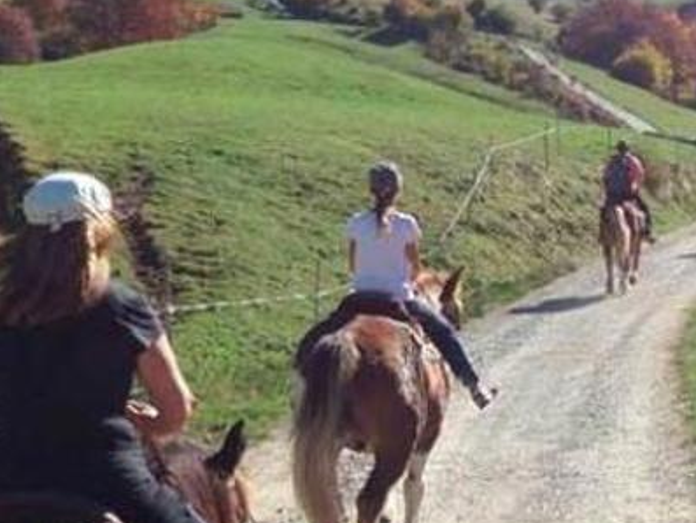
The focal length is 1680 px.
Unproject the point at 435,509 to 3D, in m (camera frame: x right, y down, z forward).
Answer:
(0.80, 2.26, 15.38)

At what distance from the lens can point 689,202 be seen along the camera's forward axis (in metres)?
52.2

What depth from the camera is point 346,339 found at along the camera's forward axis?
11.9 m

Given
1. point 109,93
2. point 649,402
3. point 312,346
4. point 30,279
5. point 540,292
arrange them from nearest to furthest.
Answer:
1. point 30,279
2. point 312,346
3. point 649,402
4. point 540,292
5. point 109,93

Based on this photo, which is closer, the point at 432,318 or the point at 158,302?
the point at 432,318

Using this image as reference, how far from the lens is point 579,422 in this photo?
19582 mm

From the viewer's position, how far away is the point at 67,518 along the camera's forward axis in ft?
20.7

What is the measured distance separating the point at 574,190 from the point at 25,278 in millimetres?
38064

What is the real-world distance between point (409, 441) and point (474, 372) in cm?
186

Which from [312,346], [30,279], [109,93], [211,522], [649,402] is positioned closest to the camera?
[30,279]

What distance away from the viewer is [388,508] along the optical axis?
44.4 ft

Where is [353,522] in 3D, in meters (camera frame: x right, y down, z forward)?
(0.06, 2.25, 14.73)

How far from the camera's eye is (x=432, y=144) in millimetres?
43350

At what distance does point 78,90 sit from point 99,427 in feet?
128

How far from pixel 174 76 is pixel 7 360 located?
168 feet

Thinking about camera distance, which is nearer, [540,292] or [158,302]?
[158,302]

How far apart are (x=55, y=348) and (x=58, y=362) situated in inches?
2.1

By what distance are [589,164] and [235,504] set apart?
40.5 metres

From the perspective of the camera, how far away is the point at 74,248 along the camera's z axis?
625 centimetres

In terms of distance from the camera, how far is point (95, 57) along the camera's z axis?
211 feet

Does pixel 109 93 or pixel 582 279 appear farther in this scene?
pixel 109 93

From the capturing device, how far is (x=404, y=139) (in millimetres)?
42832

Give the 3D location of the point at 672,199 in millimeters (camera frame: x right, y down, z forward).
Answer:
(9995, -1915, 51125)
